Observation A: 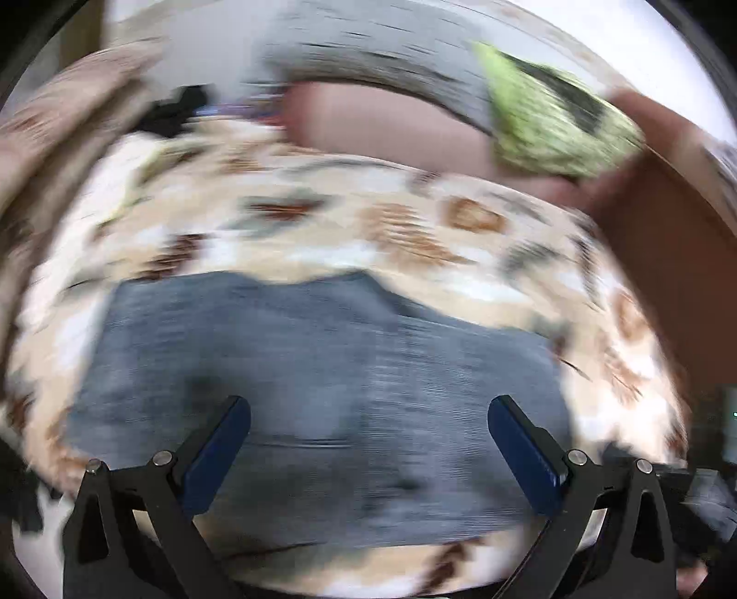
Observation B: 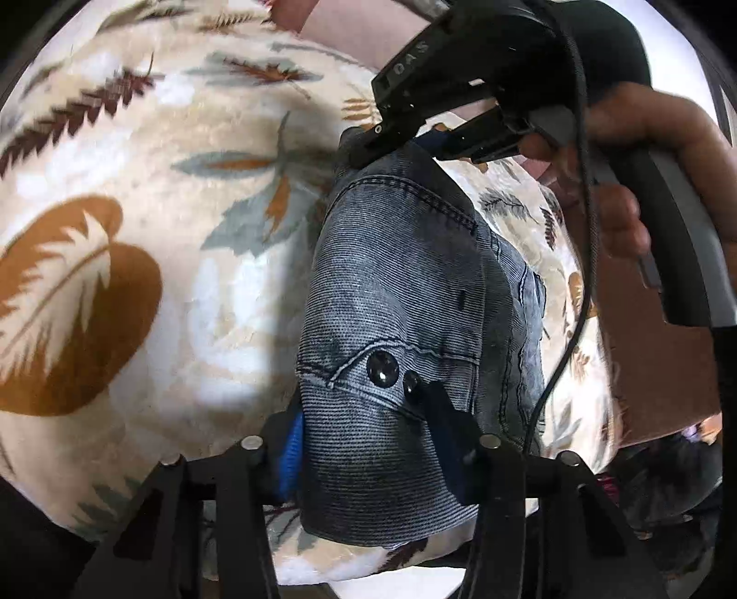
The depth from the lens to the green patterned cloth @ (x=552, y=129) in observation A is 0.410 m.
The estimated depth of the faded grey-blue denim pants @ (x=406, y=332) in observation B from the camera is 0.119 m.
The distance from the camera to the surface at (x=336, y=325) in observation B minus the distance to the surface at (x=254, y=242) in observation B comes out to -0.036 m.
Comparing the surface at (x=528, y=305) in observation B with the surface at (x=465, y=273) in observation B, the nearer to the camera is the surface at (x=465, y=273) in observation B.
